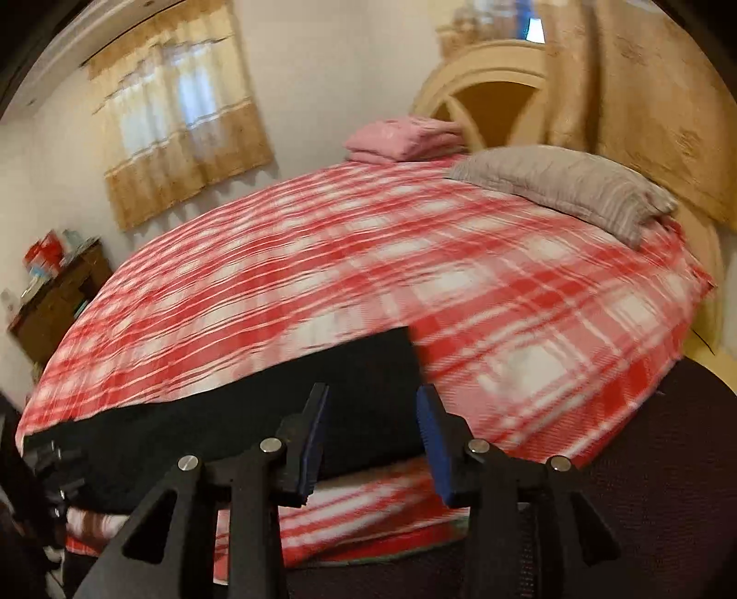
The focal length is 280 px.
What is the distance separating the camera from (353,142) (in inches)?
51.66

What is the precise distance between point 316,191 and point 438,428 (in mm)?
1032

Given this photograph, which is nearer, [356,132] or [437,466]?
[437,466]

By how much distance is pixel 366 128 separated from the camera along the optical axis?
126.7cm

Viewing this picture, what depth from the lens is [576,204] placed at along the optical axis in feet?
1.44

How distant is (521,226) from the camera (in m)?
0.43

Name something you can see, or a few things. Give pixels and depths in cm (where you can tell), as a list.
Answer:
- bed (323,257): 51.1 cm
- beige lace-patterned curtains (184,119)

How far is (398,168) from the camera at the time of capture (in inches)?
38.94

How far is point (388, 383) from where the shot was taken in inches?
7.80

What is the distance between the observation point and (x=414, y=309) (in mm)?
301

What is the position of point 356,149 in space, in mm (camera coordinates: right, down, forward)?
(-75, -889, 1310)

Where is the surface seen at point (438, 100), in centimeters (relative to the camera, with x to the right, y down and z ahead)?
(35.9, -115.5, 115.1)

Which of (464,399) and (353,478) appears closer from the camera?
(353,478)

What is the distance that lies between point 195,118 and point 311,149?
1051 millimetres

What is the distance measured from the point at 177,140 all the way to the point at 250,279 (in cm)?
211.6

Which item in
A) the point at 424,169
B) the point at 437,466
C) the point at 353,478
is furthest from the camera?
the point at 424,169

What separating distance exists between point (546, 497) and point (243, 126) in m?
2.48

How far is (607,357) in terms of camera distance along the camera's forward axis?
175 mm
